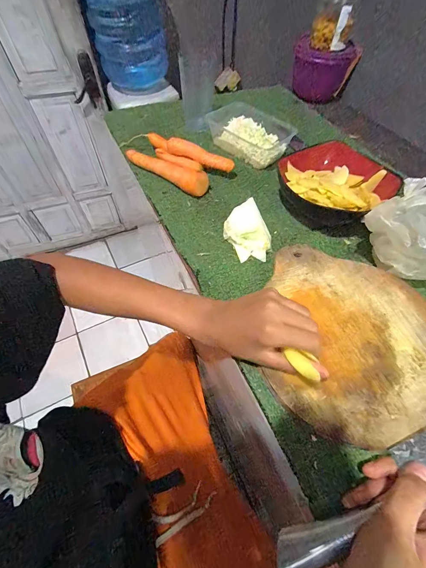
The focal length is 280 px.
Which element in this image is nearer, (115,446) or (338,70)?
(115,446)

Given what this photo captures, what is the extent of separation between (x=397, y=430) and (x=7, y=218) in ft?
5.904

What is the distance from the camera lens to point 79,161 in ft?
4.610

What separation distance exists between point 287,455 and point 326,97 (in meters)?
0.798

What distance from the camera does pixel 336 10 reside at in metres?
0.574

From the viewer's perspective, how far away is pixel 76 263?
1.231 feet

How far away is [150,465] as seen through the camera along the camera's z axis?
0.425 meters

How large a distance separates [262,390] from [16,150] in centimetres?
155.7

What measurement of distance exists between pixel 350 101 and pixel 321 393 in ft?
2.387

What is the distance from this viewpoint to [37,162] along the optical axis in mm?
1368

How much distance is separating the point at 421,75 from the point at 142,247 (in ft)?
5.324

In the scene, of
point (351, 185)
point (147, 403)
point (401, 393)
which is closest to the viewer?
point (401, 393)

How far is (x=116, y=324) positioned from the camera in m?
1.481

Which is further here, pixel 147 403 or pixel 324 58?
pixel 324 58

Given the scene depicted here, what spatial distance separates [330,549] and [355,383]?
0.474 feet

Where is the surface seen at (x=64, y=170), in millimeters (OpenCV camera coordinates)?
(-748, -570, 1425)

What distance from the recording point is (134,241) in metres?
1.868

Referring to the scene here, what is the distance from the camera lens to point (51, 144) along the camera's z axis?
1.313 m

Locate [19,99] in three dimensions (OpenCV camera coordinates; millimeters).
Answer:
(-767, -734, 1138)

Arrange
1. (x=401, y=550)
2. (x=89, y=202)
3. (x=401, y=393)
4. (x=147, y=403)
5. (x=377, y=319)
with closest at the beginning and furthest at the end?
(x=401, y=550), (x=401, y=393), (x=377, y=319), (x=147, y=403), (x=89, y=202)

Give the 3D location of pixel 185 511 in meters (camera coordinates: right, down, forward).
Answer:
(-0.041, 0.344, 0.411)

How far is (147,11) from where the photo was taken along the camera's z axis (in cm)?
94.8

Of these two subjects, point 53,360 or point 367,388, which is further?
point 53,360
